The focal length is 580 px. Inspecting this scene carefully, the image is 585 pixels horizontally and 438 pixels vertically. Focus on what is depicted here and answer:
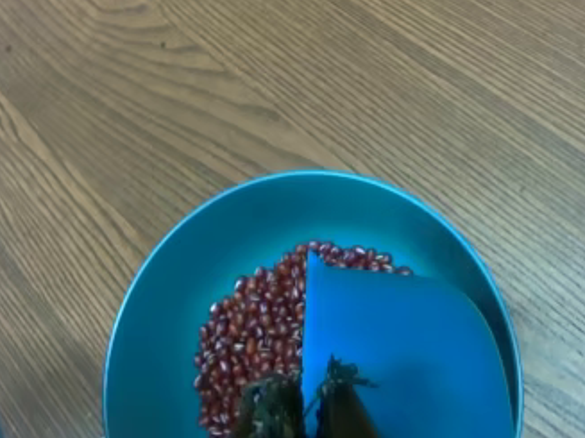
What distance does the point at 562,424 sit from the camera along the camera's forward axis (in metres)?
0.287

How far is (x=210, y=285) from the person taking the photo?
0.950 feet

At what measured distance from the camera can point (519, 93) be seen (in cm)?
33.6

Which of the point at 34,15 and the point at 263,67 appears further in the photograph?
the point at 34,15

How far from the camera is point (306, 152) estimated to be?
0.363m

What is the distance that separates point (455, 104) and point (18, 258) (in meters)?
0.303

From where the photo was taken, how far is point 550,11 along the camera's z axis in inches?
13.55

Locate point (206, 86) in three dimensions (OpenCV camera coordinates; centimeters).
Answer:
(-5.8, -9.1, 39.5)

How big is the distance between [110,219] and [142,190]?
28mm

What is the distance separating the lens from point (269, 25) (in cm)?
39.5

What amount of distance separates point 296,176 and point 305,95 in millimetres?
140

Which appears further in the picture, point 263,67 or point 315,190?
point 263,67

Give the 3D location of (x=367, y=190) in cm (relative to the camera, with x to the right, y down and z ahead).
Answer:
(3.2, -1.2, 24.4)

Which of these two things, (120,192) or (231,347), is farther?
(120,192)

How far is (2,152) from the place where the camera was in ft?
1.401

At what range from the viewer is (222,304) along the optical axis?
11.68 inches

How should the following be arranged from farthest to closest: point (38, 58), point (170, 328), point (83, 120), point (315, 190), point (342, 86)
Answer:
point (38, 58) → point (83, 120) → point (342, 86) → point (170, 328) → point (315, 190)

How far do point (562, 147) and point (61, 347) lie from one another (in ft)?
1.069

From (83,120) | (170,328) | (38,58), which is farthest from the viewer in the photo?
(38,58)

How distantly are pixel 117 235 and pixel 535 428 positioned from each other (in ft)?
0.889

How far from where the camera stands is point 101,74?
42.2 centimetres

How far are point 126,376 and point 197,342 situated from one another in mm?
47

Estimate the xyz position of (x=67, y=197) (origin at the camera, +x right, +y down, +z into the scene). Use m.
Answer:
(-0.153, -0.015, 0.401)
